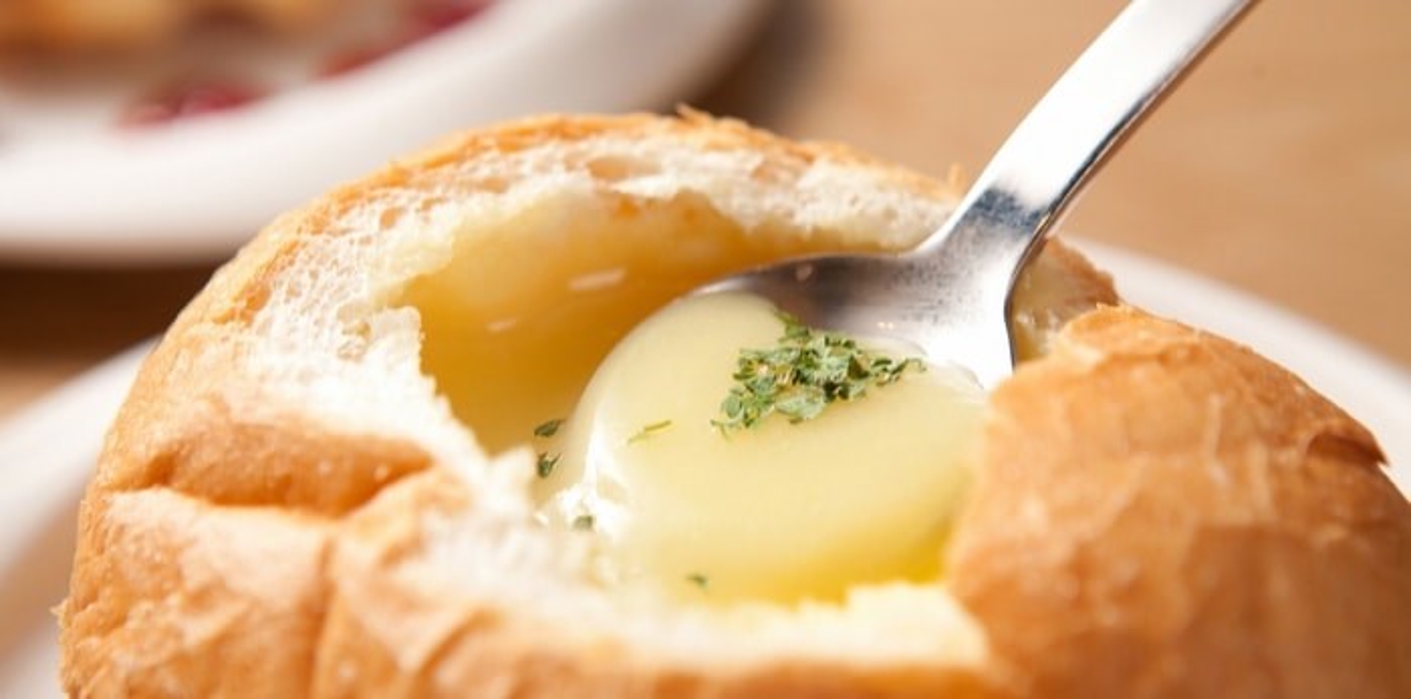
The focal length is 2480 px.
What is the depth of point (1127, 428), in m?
0.200
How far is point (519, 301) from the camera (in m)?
0.239
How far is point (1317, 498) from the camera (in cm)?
20.3
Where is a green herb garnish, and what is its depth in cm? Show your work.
Location: (803, 375)
Opposite edges: (720, 403), (920, 359)
Span in pixels = √((920 − 720)² + (403 − 359)²) = 205 px
Real span ≈ 1.8 cm
Distance from the camera = focal length × real span / span in pixels = 2480 × 1.8 / 205 = 21.8 cm
